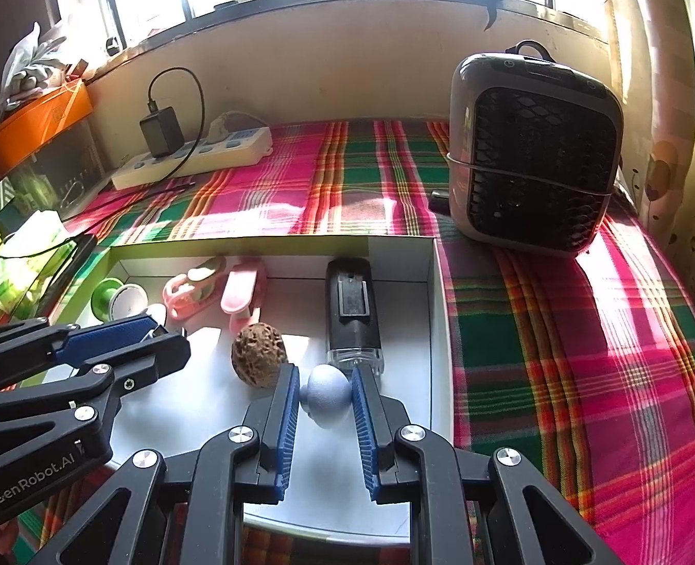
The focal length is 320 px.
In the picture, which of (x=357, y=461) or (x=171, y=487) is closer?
(x=171, y=487)

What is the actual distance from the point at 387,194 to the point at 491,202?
108 mm

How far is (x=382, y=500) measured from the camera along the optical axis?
2.56 inches

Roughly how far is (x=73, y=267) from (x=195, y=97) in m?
0.330

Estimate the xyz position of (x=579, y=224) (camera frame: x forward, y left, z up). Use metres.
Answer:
(0.163, -0.152, 0.039)

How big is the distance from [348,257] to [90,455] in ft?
0.519

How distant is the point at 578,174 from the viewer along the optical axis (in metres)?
0.144

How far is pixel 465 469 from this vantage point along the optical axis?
2.63 inches

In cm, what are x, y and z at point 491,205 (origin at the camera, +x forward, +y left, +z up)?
(18.3, -9.2, 4.9)

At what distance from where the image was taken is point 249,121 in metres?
0.419

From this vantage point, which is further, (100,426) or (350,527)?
(350,527)

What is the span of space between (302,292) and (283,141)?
0.290 meters

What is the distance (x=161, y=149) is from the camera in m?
0.357

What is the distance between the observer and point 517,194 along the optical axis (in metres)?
0.171

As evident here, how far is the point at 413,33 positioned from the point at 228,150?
0.986 ft

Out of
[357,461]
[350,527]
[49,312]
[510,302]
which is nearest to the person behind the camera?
[350,527]

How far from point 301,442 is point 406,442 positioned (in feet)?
0.240

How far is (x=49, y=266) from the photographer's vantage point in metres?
0.252

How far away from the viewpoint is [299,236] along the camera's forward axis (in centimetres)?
17.8

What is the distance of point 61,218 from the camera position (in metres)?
0.356

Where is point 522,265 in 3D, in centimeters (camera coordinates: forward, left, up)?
(19.6, -12.2, 1.3)

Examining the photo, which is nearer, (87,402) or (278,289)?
(87,402)

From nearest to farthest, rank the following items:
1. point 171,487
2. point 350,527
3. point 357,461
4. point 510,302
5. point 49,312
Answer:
point 171,487, point 350,527, point 357,461, point 510,302, point 49,312
